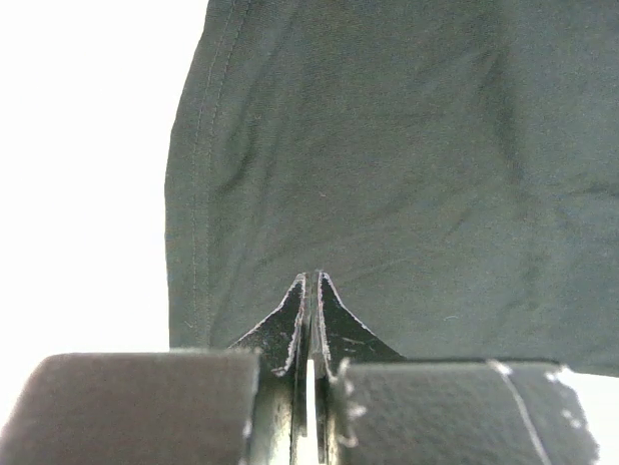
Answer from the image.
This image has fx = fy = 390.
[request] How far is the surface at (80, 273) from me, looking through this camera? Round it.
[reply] Approximately 21 cm
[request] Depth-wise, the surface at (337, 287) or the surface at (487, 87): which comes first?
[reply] The surface at (487, 87)
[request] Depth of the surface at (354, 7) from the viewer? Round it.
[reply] Approximately 16 cm
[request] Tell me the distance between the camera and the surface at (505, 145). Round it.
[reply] Approximately 19 cm
